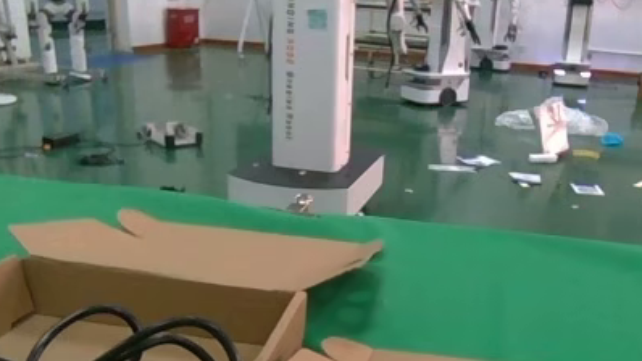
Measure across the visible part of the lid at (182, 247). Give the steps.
Actual size ≈ 31.0 cm
Edge pixels: (12, 226), (350, 269)
Size in the image = √((350 - 12)² + (269 - 226)²) = 341 px
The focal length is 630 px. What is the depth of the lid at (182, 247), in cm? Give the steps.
Depth = focal length × actual size / size in the image = 630 × 31.0 / 341 = 57.3 cm
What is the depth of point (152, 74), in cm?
621.9
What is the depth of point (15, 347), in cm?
48.5
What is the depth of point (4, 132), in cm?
419.9
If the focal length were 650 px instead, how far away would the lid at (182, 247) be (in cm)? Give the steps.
Depth = focal length × actual size / size in the image = 650 × 31.0 / 341 = 59.1 cm
